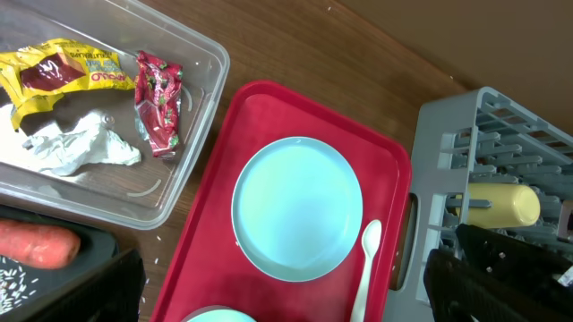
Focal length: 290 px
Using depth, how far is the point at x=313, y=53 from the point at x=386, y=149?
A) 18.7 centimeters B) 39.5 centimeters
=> A
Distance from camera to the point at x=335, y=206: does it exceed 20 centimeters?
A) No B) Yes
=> B
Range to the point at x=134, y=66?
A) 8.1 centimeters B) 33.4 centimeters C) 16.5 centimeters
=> B
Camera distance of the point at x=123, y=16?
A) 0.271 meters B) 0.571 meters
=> A
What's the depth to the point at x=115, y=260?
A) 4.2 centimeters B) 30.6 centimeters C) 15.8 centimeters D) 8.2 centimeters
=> D
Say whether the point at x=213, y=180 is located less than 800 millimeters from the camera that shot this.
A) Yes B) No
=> A
